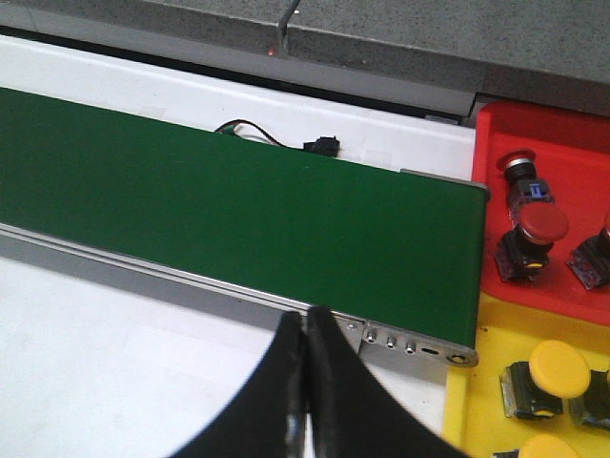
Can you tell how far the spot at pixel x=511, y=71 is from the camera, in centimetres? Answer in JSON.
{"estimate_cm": 47.7}
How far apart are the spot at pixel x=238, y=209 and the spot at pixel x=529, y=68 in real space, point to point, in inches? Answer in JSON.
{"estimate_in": 12.7}
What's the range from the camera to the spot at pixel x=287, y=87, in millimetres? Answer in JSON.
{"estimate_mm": 599}
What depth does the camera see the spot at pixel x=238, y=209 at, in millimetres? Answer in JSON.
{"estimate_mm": 398}
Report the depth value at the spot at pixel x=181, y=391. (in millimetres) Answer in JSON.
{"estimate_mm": 379}
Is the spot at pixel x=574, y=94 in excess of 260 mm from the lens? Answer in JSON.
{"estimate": true}
